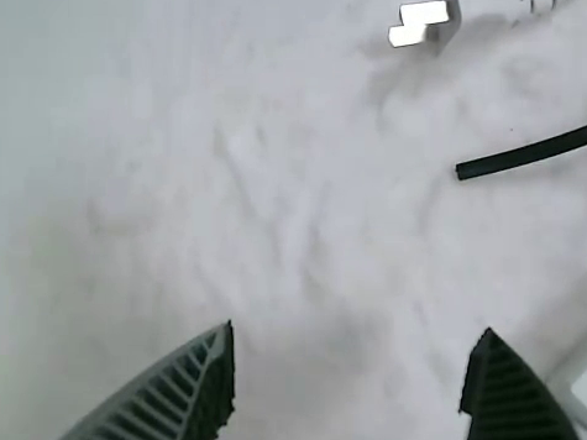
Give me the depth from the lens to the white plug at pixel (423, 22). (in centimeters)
15.7 cm
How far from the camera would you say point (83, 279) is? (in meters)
0.174 m
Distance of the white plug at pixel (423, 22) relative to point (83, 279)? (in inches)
5.0 in
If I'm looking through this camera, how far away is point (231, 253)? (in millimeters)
166 mm
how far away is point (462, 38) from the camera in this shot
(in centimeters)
16.7 cm
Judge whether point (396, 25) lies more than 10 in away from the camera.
nope
